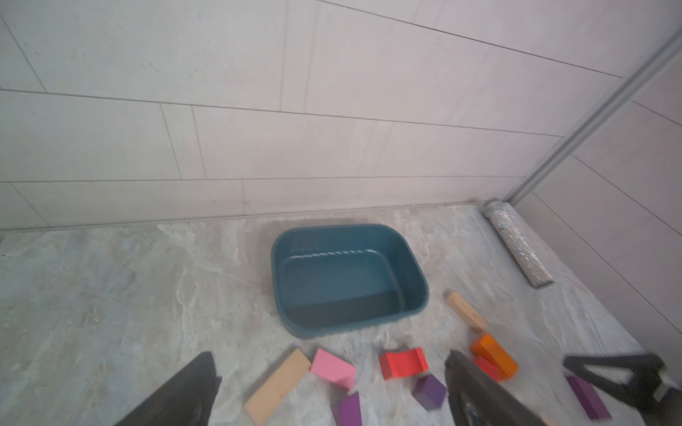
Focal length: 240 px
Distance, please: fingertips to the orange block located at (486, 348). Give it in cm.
approximately 41.5 cm
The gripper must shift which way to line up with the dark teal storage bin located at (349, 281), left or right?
right
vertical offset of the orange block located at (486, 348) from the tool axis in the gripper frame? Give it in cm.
down 26.9 cm
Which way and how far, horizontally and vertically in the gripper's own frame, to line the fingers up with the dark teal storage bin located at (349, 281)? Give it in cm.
right 2.5 cm, down 19.9 cm
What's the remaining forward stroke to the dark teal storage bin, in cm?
approximately 26.8 cm
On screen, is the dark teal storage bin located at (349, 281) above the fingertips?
yes
